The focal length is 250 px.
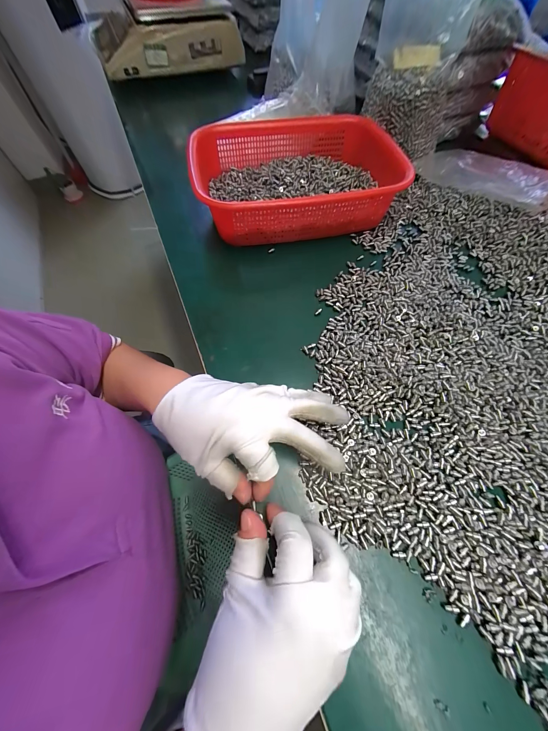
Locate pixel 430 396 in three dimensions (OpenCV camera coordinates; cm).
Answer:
(15.9, 3.0, 25.4)

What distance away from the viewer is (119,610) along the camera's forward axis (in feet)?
0.60

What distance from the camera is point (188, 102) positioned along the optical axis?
0.65 m

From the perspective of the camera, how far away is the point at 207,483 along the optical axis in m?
0.40

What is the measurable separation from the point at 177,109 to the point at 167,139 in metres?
0.07

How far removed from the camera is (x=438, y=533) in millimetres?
206

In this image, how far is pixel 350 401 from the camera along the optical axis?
258 mm

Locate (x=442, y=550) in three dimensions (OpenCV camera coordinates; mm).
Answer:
(134, 145, 200)

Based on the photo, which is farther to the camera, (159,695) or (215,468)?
(159,695)

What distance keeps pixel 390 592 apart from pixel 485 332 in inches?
11.08

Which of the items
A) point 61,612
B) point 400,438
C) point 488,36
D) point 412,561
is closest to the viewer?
point 61,612

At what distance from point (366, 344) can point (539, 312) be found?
22.0cm

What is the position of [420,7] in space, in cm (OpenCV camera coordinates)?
(22.4, -54.1, 37.2)

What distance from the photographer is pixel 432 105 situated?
0.37 metres

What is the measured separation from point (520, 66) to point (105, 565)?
82.3 centimetres

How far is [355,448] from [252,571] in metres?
0.12

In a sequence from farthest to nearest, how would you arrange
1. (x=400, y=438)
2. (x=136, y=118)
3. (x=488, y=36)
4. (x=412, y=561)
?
(x=136, y=118) > (x=488, y=36) > (x=400, y=438) > (x=412, y=561)

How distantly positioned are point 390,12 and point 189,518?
31.35 inches

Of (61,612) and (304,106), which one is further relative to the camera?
(304,106)

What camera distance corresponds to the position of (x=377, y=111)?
39.3cm

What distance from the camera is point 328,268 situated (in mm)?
450

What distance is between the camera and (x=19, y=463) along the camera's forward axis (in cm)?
17.1

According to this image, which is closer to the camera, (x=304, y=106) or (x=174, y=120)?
(x=304, y=106)
